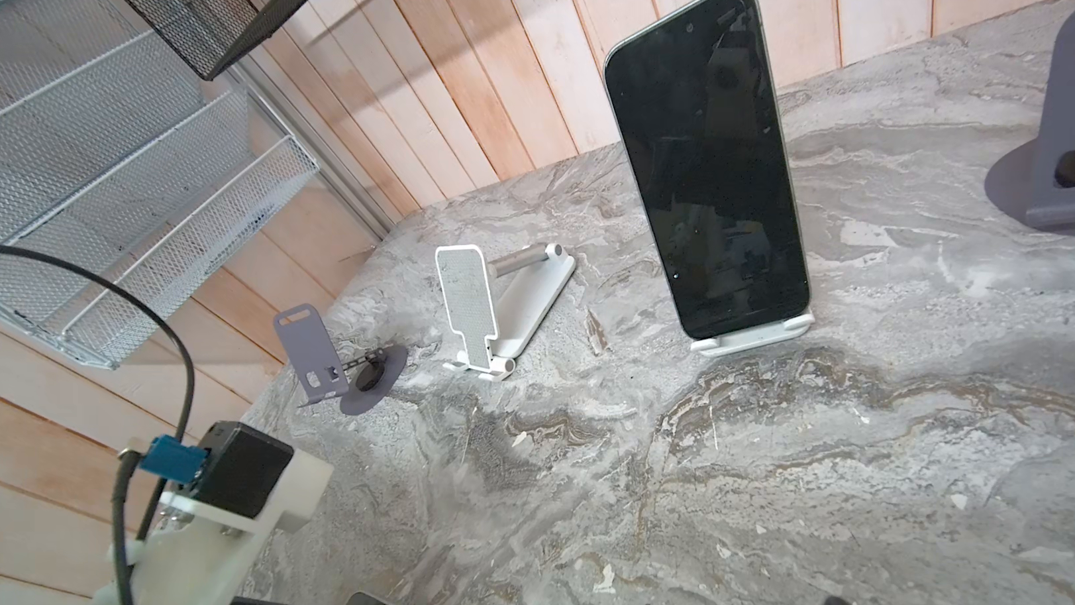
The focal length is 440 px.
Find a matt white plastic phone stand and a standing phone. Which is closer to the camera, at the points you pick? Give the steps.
Matt white plastic phone stand: pixel (750, 337), depth ≈ 25.5 cm
Standing phone: pixel (709, 151), depth ≈ 21.4 cm
Comparison: 21.4 < 25.5
Answer: standing phone
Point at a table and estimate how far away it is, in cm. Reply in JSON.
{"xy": [956, 461], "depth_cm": 18.4}
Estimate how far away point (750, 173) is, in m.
0.21
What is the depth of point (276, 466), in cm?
19.2
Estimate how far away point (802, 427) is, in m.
0.22
